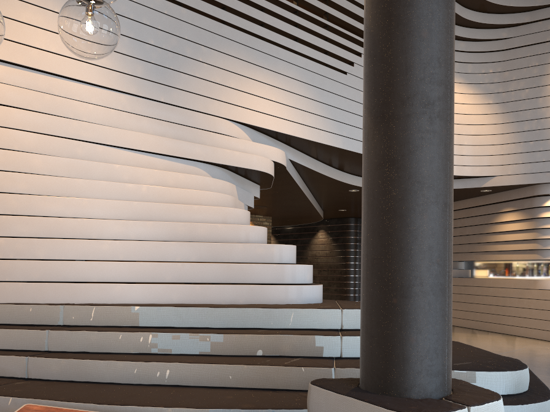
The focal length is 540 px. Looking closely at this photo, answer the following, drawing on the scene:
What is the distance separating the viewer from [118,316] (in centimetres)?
412

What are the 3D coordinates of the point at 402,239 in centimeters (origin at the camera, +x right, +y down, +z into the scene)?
(50, 13, 215)

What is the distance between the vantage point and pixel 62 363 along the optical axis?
3.75 m

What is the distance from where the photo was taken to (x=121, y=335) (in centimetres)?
393

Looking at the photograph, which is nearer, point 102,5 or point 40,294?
point 102,5

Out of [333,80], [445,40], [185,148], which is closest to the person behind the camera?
[445,40]

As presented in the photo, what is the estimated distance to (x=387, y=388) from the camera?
6.91 ft

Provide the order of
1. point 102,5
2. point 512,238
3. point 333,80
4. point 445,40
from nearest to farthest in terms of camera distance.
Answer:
point 102,5 < point 445,40 < point 333,80 < point 512,238

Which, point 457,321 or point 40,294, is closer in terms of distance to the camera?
point 40,294

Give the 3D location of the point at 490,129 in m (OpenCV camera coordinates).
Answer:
(3.72, -1.31, 9.72)

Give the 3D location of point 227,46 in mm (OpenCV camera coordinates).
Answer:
(-534, -1769, 6236)

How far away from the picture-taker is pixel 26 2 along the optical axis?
468cm

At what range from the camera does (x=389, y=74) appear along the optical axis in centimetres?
226

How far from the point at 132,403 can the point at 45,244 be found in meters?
1.77

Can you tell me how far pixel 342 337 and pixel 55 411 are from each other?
2.02 metres

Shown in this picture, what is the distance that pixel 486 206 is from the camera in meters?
10.8

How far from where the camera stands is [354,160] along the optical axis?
8.45 metres

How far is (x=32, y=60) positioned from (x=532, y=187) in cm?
814

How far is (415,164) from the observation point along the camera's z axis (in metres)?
2.18

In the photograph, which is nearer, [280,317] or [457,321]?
[280,317]

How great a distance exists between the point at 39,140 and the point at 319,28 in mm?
4197

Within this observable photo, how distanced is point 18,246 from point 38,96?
51.5 inches

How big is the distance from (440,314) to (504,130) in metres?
8.37
